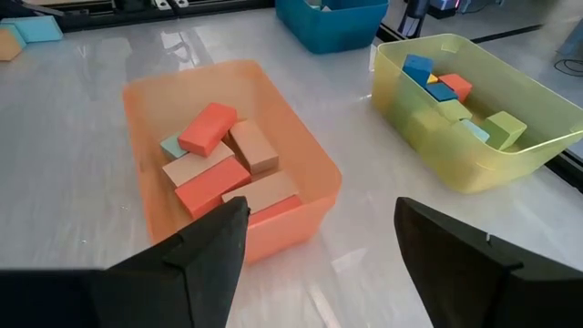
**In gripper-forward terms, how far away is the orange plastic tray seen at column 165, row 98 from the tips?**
I'd say 18.9 centimetres.

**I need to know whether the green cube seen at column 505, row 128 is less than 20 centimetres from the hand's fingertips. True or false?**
False.

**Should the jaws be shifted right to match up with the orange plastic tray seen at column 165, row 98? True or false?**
False.

